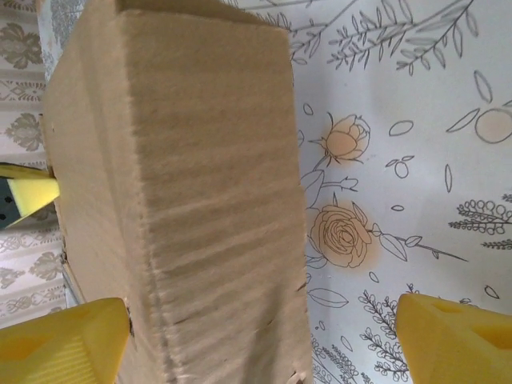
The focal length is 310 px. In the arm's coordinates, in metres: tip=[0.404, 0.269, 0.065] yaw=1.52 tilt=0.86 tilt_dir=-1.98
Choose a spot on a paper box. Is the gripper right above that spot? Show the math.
Paper box: at (200, 200)
Going straight down, the gripper lands at: (262, 310)
Offset right in the picture ≈ -0.002 m
Offset up in the picture ≈ 0.036 m
Picture right, in the arm's axes = (cos(yaw), sin(yaw)) = (cos(1.52), sin(1.52)) = (0.051, 0.999)
Picture up, in the arm's axes = (-sin(yaw), cos(yaw)) = (-0.999, 0.051)
Move = offset right * picture right + offset up * picture up = -0.002 * (0.051, 0.999) + 0.036 * (-0.999, 0.051) = (-0.036, 0.000) m
Target = tip + move = (0.404, 0.269) + (-0.036, 0.000) = (0.368, 0.269) m
Length of the move = sqrt((-0.036)^2 + 0.000^2) = 0.036 m
Lined up (within 0.02 m)? 0.036 >= 0.02, so no
